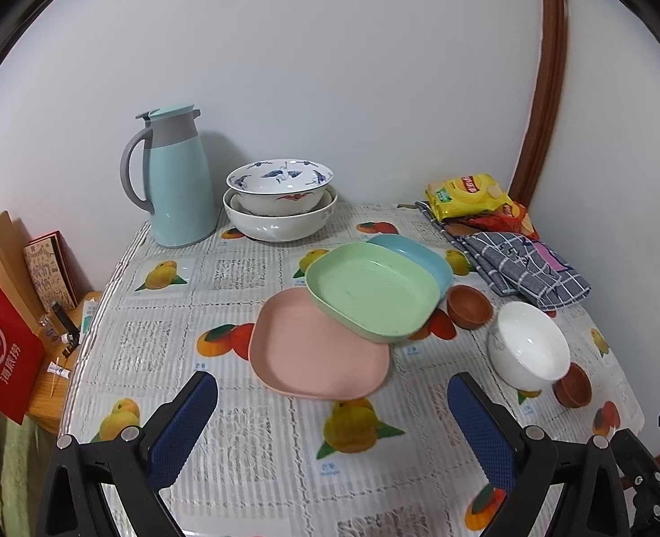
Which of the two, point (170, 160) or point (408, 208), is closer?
point (170, 160)

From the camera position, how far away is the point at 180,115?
327 millimetres

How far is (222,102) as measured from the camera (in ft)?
1.41

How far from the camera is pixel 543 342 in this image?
0.916 feet

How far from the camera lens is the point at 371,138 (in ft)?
1.79

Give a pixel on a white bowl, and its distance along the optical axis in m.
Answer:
(528, 342), 0.293 m

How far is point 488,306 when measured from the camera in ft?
1.10

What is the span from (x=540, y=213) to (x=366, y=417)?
761 mm

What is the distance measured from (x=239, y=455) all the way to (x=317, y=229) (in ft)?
1.13

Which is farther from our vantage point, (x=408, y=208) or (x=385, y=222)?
(x=408, y=208)

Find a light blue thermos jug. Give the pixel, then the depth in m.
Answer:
[175, 181], 0.372 m

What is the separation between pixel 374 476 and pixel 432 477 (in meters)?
0.06

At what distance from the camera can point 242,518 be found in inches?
5.85

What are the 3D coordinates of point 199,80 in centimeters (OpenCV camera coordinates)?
(-24.4, -36.3, 39.0)

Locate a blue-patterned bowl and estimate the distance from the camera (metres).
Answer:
(279, 181), 0.522 metres

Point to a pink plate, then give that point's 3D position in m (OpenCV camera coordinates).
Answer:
(318, 349), at (-0.013, 0.089, 0.292)

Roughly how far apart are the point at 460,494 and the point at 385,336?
0.18 m

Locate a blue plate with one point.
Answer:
[421,252]

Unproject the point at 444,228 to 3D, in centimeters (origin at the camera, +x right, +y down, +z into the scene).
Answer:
(23.7, -8.8, 54.0)

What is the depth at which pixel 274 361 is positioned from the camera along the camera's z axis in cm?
27.7

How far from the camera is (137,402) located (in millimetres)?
217

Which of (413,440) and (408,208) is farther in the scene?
(408,208)

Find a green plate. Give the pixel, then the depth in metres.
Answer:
[374, 291], 0.332 metres
